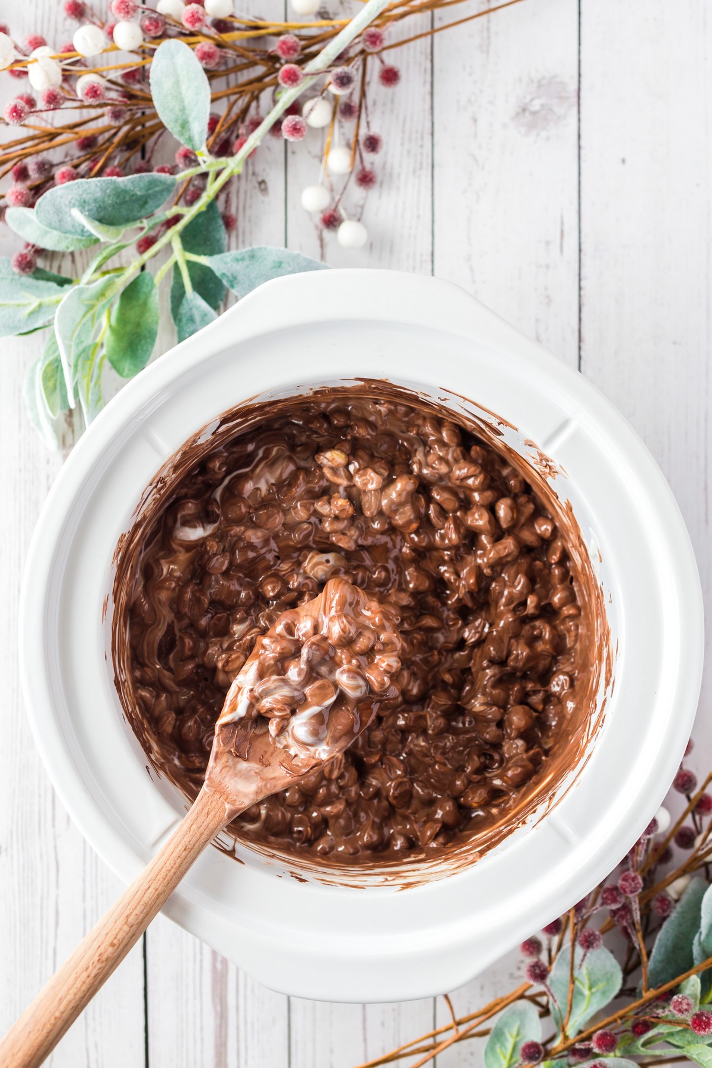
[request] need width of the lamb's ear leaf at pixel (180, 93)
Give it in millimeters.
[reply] 26 mm
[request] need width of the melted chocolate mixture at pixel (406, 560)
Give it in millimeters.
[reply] 213 mm
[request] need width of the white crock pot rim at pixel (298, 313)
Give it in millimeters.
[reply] 277 mm
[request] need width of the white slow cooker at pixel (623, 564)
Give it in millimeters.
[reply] 279 mm
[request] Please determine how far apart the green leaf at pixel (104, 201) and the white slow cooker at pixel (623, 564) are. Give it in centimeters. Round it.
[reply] 29 cm
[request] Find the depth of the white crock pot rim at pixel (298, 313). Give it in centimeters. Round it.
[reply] 49 cm
